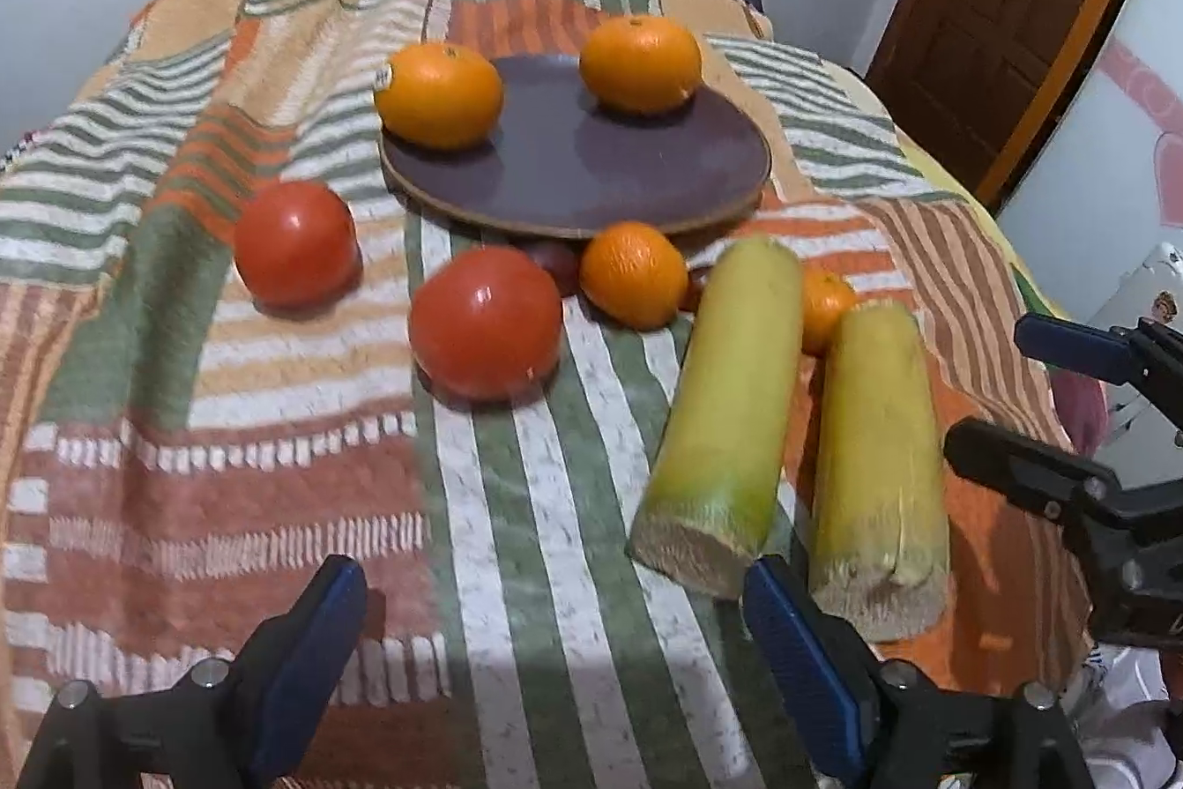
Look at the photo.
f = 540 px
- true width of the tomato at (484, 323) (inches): 1.7
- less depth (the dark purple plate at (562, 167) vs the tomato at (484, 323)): tomato
